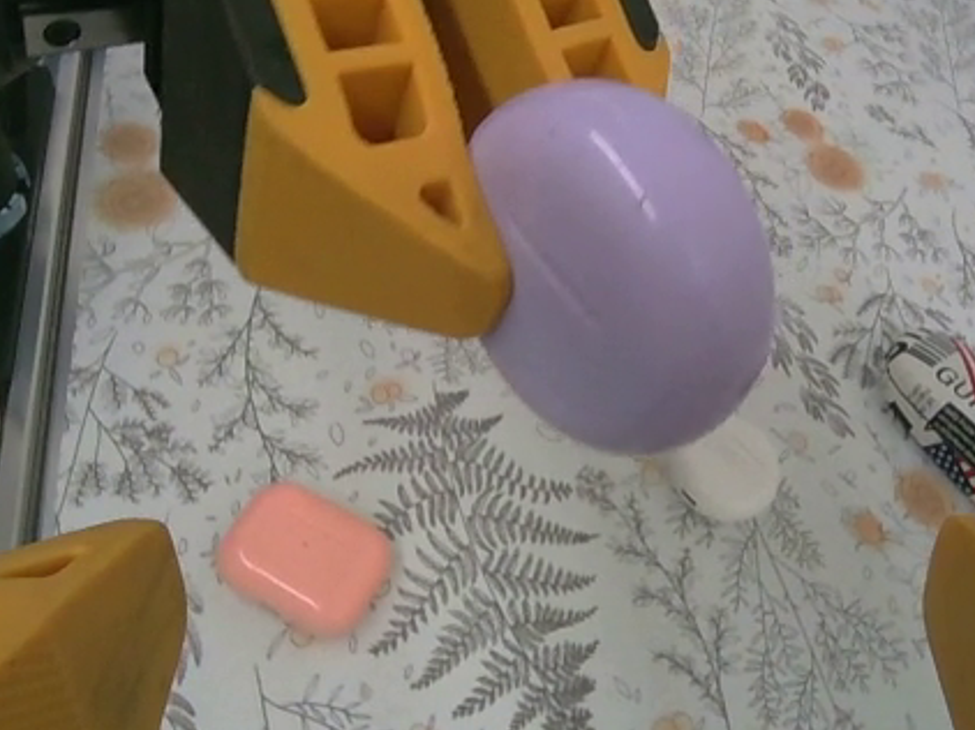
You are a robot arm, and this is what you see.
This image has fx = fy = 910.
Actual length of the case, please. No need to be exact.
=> approximately 5cm
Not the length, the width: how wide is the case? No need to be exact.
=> approximately 3cm
